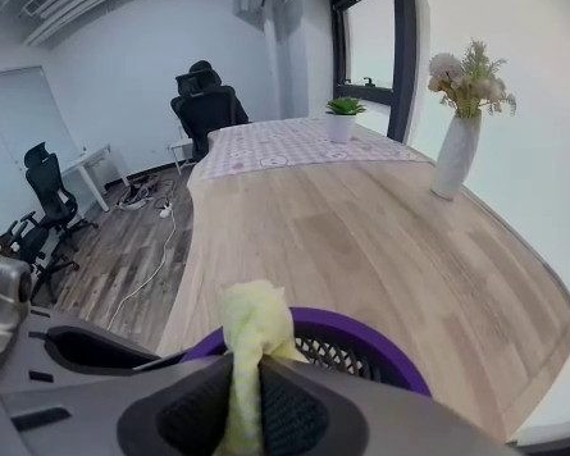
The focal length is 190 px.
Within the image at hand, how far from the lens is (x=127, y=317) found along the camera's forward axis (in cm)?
88.9

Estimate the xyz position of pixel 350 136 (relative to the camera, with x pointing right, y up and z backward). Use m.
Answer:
(0.239, 0.331, -0.686)

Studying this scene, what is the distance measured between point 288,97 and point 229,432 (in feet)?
9.505

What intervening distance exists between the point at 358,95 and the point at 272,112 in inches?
56.53

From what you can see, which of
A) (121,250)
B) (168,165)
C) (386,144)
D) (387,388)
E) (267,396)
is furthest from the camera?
(168,165)

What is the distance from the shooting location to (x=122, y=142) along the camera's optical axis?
2304mm

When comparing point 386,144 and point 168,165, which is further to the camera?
point 168,165

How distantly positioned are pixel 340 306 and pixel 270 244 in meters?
0.134

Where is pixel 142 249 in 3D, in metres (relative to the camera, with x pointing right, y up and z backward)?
(-1.217, -0.148, -1.386)

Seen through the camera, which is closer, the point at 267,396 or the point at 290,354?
the point at 267,396

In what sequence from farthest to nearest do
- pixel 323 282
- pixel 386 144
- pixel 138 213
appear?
pixel 138 213 > pixel 386 144 > pixel 323 282

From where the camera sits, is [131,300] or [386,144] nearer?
[386,144]

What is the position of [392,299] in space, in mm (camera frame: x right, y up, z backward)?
(130, -79, -211)

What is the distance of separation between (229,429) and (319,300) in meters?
0.160

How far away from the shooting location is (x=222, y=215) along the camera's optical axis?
35.5cm

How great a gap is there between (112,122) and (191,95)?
2065 millimetres

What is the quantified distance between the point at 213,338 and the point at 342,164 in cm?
52.8

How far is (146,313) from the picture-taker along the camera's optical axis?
0.925 meters

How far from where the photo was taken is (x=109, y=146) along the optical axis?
7.095ft

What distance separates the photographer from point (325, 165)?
52.0cm

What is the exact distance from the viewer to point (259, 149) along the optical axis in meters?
0.669

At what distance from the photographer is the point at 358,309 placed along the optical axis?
20.3cm

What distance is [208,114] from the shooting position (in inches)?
57.44
